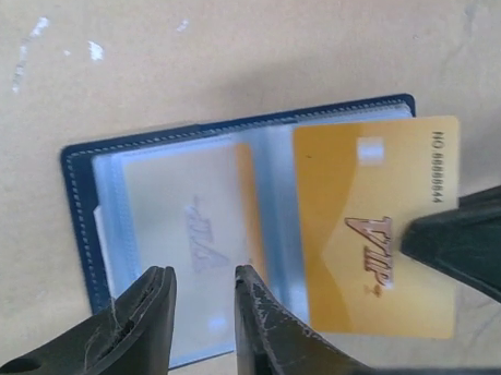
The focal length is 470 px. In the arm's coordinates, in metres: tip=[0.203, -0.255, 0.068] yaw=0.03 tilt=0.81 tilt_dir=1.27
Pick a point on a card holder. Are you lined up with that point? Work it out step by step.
Card holder: pixel (183, 192)
Going straight down, the gripper lands at: (167, 247)
Error right in the image ≈ 0.006 m
Error up in the image ≈ 0.024 m
Image right, in the arm's axes = (cos(yaw), sin(yaw)) = (cos(0.03), sin(0.03)) = (1.000, 0.030)
Image up, in the arm's axes = (-sin(yaw), cos(yaw)) = (-0.030, 1.000)
Move = error right × image right + error up × image up = 0.006 × (1.000, 0.030) + 0.024 × (-0.030, 1.000) = (0.005, 0.024) m
New position = tip + move = (0.203, -0.255) + (0.005, 0.024) = (0.208, -0.231) m
Distance to move = √(0.005² + 0.024²) = 0.025 m
Lined up (within 0.02 m)? 0.025 ≥ 0.02, so no
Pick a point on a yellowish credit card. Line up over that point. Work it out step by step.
Yellowish credit card: pixel (376, 168)
Going straight down, the gripper lands at: (167, 247)
Error right in the image ≈ 0.061 m
Error up in the image ≈ 0.034 m
Image right, in the arm's axes = (cos(yaw), sin(yaw)) = (cos(0.03), sin(0.03)) = (1.000, 0.030)
Image up, in the arm's axes = (-sin(yaw), cos(yaw)) = (-0.030, 1.000)
Move = error right × image right + error up × image up = 0.061 × (1.000, 0.030) + 0.034 × (-0.030, 1.000) = (0.060, 0.036) m
New position = tip + move = (0.203, -0.255) + (0.060, 0.036) = (0.263, -0.219) m
Distance to move = √(0.060² + 0.036²) = 0.070 m
Lined up before moving (within 0.02 m)? 0.070 ≥ 0.02, so no
